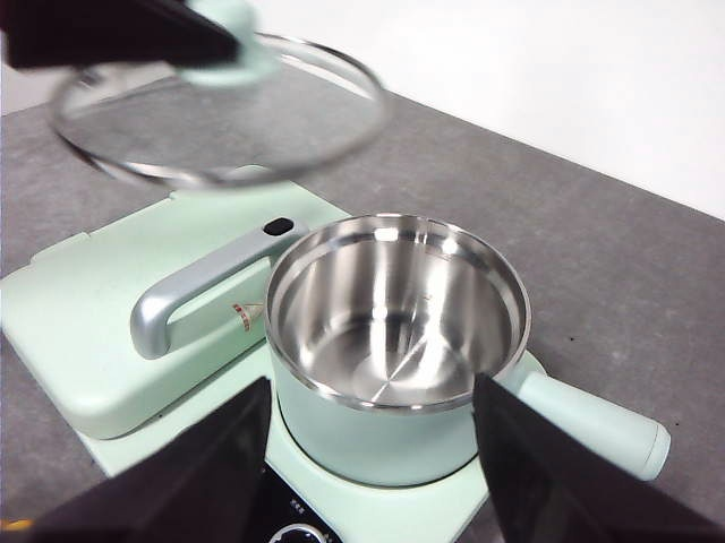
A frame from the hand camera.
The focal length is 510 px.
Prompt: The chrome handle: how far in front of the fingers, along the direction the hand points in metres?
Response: 0.206 m

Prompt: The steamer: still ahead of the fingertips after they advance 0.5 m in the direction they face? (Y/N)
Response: N

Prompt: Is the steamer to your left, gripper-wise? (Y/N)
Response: N

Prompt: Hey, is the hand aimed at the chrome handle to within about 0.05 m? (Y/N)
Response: N

